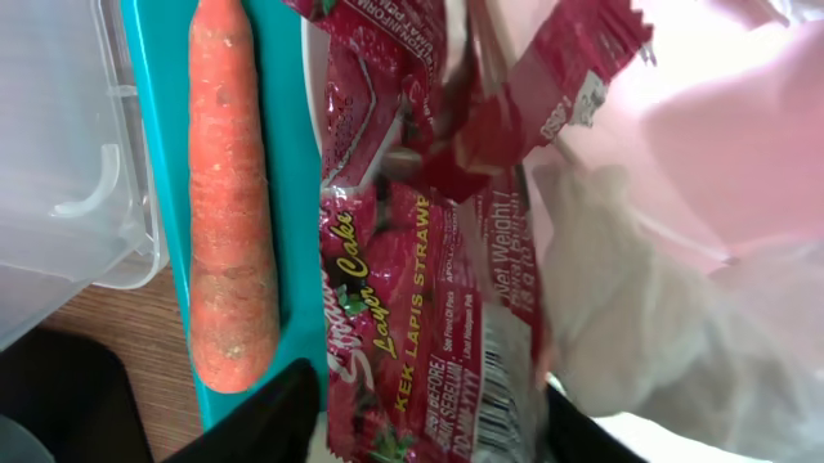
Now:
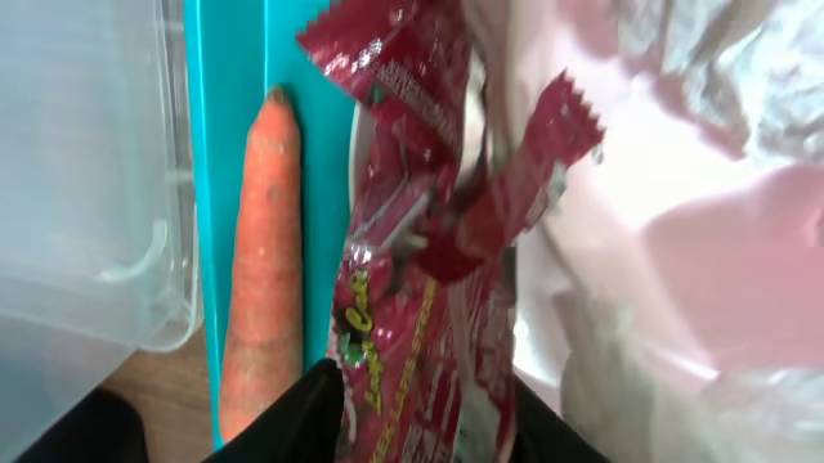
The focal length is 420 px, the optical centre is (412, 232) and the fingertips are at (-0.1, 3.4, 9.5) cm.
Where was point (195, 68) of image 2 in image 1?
out of view
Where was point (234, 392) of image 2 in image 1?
[203, 324]
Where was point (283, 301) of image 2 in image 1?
[247, 222]
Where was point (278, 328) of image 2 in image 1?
[244, 252]
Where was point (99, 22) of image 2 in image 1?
out of view
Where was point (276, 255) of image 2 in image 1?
[234, 170]
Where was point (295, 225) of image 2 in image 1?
[254, 138]
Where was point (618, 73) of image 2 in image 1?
out of view
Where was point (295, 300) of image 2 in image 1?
[261, 221]
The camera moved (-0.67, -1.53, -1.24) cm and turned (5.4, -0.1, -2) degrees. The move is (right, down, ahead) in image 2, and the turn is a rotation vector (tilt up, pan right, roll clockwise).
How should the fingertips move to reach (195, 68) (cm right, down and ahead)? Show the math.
Same point in image 1: out of view, so can't triangulate
Depth: about 11.7 cm
Right of the camera = (x - centre x) * depth / focal length = (195 - 412) * 11.7 / 420 = -6.0 cm
Down from the camera = (y - centre y) * depth / focal length = (68 - 232) * 11.7 / 420 = -4.6 cm
From the fingertips = (right, down, depth) - fingertips = (-6.0, -4.6, 11.7) - (-0.1, 3.4, 9.5) = (-5.9, -8.0, 2.2) cm
Between the fingers? no
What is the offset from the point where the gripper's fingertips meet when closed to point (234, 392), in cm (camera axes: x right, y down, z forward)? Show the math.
Same point in image 1: (203, 324)
Lens distortion: small
Without the rotation = (203, 324) rotated by (-5.4, 0.1, 2) degrees = (195, 359)
Shift in x = 195 - 234 = -39 px
Pixels from centre = 195 - 412 = -217 px
Depth = (focal length * move right - pixels from centre * move ahead) / shift = (420 * (-0.67) - (-217) * (-1.24)) / (-39) = (-281.4 - 269.08) / (-39) = -550.48 / (-39) = 14.1 cm
Right of the camera = (x - centre x) * depth / focal length = (234 - 412) * 14.1 / 420 = -6.0 cm
Down from the camera = (y - centre y) * depth / focal length = (392 - 232) * 14.1 / 420 = 5.4 cm
From the fingertips = (right, down, depth) - fingertips = (-6.0, 5.4, 14.1) - (-0.1, 3.4, 9.5) = (-5.9, 2.0, 4.6) cm
Between the fingers? no
